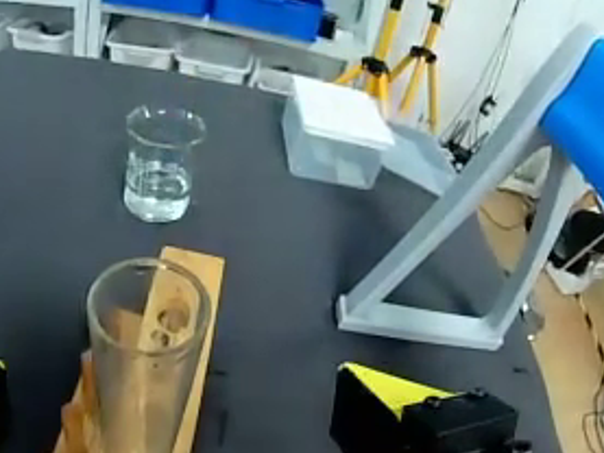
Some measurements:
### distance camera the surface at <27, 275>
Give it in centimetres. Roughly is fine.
29 centimetres

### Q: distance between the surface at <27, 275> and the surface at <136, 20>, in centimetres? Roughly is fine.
196 centimetres

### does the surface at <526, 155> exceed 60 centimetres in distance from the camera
No

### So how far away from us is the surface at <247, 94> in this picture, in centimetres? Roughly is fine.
63 centimetres

